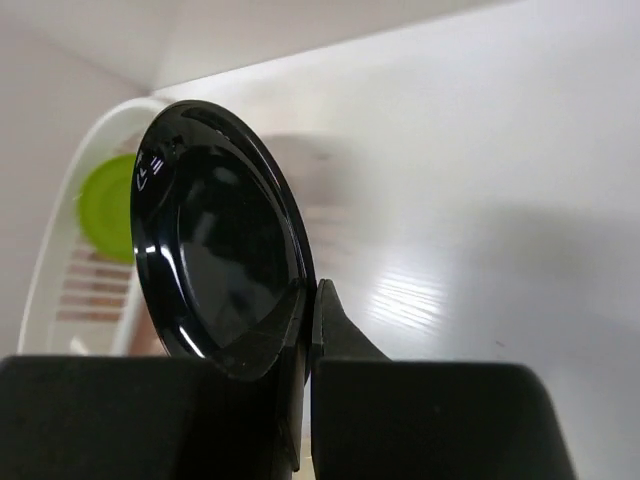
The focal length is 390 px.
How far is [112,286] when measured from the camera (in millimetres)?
597

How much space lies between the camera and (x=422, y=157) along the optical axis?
0.36 m

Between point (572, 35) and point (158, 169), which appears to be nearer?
point (158, 169)

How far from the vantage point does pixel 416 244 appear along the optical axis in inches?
13.72

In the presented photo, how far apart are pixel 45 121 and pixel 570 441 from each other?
3.006 ft

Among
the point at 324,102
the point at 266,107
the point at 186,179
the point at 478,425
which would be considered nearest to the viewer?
the point at 478,425

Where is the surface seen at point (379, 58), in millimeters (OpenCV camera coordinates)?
(55, -194, 425)

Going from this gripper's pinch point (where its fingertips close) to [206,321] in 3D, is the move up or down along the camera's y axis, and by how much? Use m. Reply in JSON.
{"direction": "down", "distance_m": 0.028}

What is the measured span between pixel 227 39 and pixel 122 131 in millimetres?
190

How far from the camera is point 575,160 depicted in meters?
0.28

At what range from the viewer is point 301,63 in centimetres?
51.4

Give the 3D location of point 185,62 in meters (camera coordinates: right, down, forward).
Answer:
(-0.238, -0.290, 0.647)

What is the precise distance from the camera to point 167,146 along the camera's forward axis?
0.20m

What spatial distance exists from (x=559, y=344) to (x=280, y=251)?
0.21 m

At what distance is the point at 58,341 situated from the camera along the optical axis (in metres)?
0.54

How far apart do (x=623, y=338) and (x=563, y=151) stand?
13.3 centimetres

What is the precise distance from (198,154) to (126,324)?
20.0 cm

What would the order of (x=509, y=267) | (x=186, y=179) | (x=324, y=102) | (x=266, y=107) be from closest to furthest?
(x=186, y=179), (x=509, y=267), (x=324, y=102), (x=266, y=107)

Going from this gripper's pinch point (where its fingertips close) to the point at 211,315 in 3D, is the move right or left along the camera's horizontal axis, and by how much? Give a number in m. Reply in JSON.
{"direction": "left", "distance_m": 0.058}

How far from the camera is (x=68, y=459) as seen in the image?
0.03m

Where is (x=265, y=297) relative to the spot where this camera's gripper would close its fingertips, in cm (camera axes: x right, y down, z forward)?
(-2.4, 0.9, 3.3)

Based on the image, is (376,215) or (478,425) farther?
(376,215)

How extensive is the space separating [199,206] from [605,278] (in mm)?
255

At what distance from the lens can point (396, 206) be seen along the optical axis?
37.1 cm

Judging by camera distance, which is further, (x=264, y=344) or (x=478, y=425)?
(x=264, y=344)

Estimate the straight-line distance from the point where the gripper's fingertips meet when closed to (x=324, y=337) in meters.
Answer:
0.06

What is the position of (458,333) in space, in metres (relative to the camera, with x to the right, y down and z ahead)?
(0.102, 0.076, 0.307)
